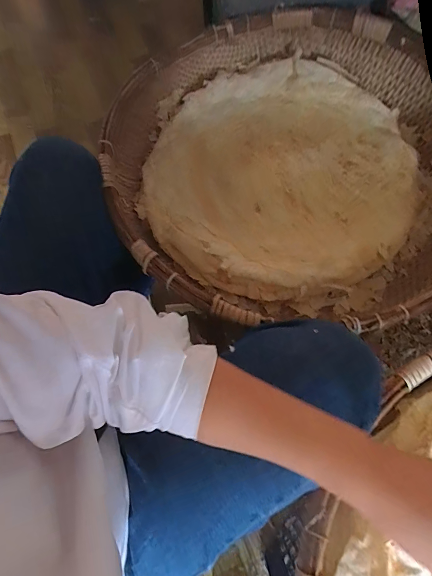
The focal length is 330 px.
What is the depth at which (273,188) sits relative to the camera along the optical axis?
0.669 metres

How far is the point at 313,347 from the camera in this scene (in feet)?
1.162

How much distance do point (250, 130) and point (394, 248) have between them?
0.394 metres

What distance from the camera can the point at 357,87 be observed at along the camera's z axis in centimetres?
73.9

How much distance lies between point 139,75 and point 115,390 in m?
0.671

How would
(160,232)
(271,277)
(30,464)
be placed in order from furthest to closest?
(160,232) > (271,277) > (30,464)

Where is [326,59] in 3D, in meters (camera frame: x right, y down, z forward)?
(0.258, -0.533, 0.757)

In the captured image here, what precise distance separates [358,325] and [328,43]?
2.331 ft

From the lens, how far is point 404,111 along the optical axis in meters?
0.725

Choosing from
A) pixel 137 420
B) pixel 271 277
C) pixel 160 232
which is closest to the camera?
pixel 137 420

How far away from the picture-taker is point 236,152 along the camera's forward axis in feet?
2.271

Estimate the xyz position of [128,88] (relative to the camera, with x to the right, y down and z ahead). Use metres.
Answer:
(-0.181, -0.412, 0.673)

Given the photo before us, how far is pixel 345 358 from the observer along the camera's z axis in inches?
13.23

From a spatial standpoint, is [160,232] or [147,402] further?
[160,232]

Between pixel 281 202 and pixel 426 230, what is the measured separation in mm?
295

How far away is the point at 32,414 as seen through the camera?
0.210m

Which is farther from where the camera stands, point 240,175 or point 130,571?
point 240,175

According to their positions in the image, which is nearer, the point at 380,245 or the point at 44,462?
the point at 44,462

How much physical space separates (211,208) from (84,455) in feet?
1.582

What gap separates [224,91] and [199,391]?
736 millimetres

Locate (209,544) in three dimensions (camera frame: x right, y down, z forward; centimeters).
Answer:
(-0.7, 27.1, 34.8)

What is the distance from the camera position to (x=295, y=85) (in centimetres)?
74.7

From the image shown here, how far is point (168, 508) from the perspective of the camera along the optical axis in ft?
1.142
